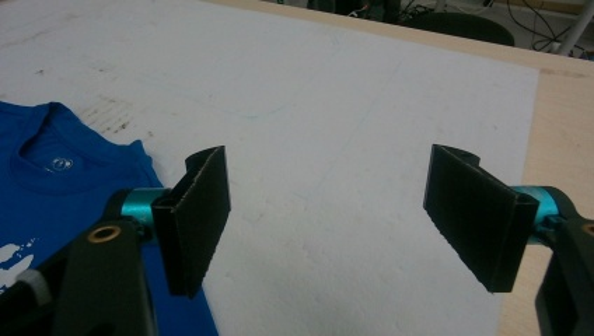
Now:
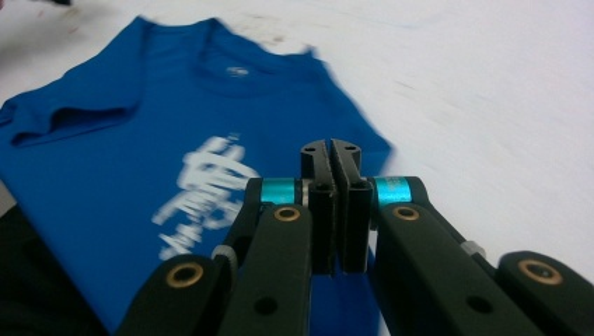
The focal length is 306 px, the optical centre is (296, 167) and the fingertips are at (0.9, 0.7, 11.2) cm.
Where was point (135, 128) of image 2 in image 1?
out of view
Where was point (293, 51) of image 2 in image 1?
[132, 139]
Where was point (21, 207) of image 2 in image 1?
out of view
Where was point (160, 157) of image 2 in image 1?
out of view
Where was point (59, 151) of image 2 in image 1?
out of view
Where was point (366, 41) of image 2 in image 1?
[207, 131]
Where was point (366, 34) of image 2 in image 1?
[210, 123]
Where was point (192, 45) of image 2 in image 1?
[25, 131]
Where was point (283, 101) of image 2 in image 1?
[99, 199]
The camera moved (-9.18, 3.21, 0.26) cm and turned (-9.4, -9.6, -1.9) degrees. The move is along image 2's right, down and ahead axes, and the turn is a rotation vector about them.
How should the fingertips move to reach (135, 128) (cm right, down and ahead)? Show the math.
Match in image 1: out of view, so can't triangulate
Depth ≈ 25.1 cm
Right of the camera ≈ -13.4 cm
Down from the camera ≈ -3.3 cm
Offset = (right, down, depth) - fingertips = (-13.4, -3.3, 25.1) - (0.9, 0.7, 11.2) = (-14.3, -4.0, 13.9) cm
Between the fingers? no
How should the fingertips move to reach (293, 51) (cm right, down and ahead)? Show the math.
Match in image 1: (132, 139)
Lens distortion: small
Without the rotation = (132, 139) rotated by (9.4, 9.6, 1.9) degrees = (191, 86)
Shift in x = 191 - 293 = -102 px
Pixels from centre = 191 - 296 = -105 px
Depth = (focal length × move right - pixels from centre × move ahead) / shift = (306 × (-9.18) - (-105) × 0.26) / (-102) = (-2809.08 - (-27.3)) / (-102) = -2781.78 / (-102) = 27.3 cm
Right of the camera ≈ -0.3 cm
Down from the camera ≈ -10.5 cm
Offset = (right, down, depth) - fingertips = (-0.3, -10.5, 27.3) - (0.9, 0.7, 11.2) = (-1.2, -11.2, 16.1) cm
Between the fingers? no
